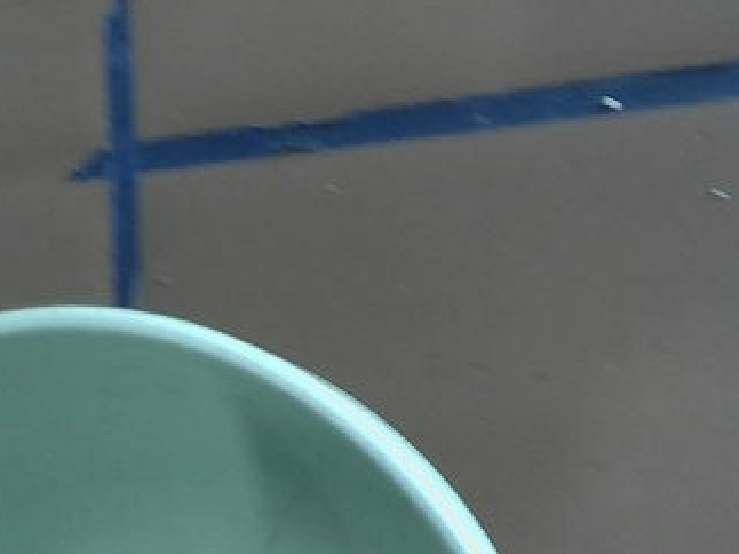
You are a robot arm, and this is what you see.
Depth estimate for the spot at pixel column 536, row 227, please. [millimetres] 272 millimetres.
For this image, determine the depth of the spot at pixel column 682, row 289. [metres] 0.258 metres.
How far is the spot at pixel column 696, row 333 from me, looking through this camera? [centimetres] 25.6 centimetres.
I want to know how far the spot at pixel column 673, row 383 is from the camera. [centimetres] 25.8 centimetres.
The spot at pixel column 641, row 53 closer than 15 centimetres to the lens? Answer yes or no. No.
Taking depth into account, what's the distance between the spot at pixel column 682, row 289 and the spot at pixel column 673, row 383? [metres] 0.023 metres.
